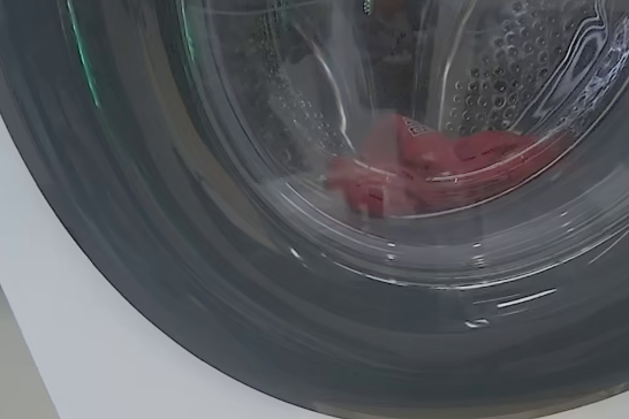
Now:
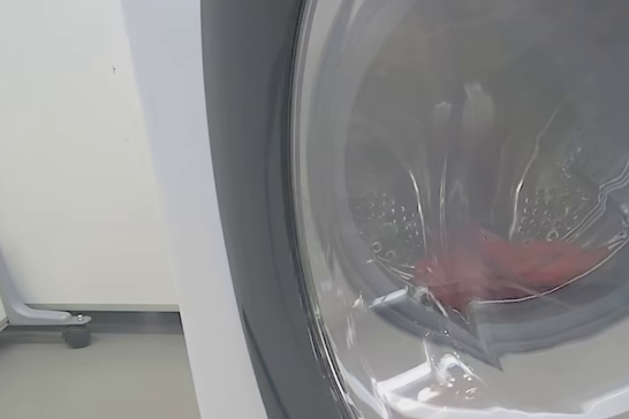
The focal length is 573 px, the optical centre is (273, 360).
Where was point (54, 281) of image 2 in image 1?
out of view
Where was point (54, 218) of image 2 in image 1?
out of view
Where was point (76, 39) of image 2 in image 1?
out of view
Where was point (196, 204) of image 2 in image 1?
out of view
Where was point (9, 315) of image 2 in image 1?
out of view
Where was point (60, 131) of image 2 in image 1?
out of view
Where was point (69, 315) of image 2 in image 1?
out of view
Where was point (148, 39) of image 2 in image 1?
out of view
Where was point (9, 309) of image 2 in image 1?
out of view
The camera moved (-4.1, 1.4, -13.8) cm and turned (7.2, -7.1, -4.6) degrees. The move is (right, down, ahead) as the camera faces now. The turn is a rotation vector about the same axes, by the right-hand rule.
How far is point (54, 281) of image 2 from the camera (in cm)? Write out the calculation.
In image 1: out of view, so can't triangulate
Depth ≈ 118.5 cm
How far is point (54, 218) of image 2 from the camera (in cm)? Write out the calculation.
In image 1: out of view, so can't triangulate
Depth ≈ 110.9 cm
